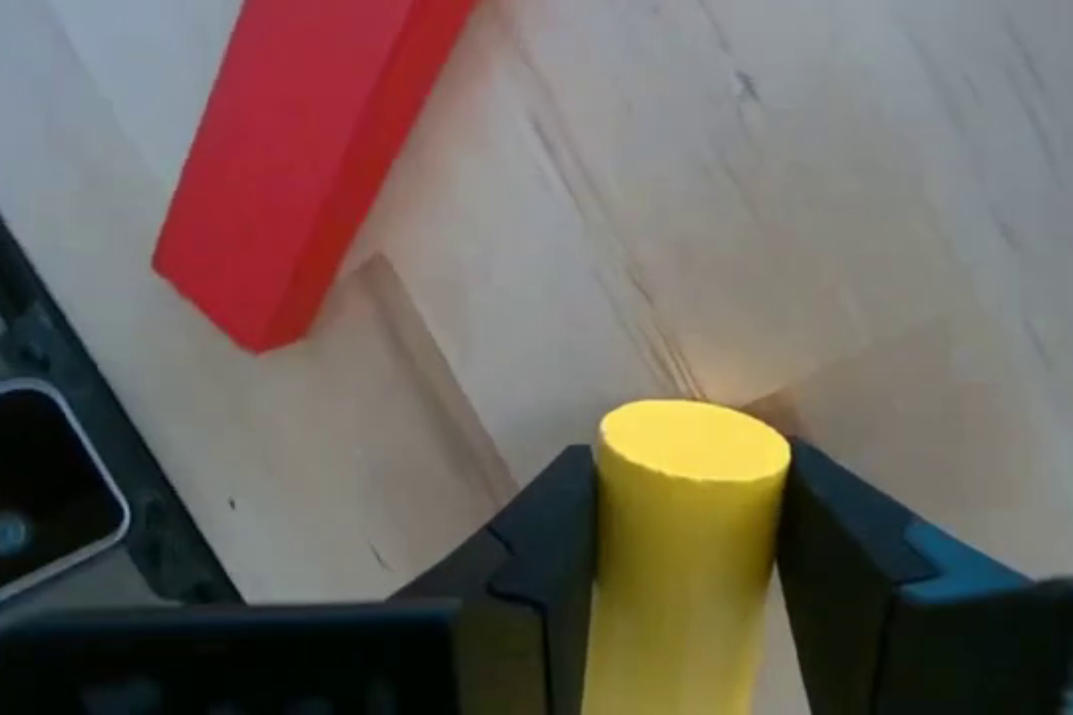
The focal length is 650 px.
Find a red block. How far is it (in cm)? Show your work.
Position in the image: (334, 60)
Edges: (210, 100), (379, 184)
Apparent span = √((379 - 210)² + (184 - 100)²) = 189 px
True span ≈ 2.8 cm
Depth = focal length · true span / apparent span = 650 · 2.8 / 189 = 9.6 cm
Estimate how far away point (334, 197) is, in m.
0.103
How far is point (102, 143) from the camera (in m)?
0.120
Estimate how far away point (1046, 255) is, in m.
0.082
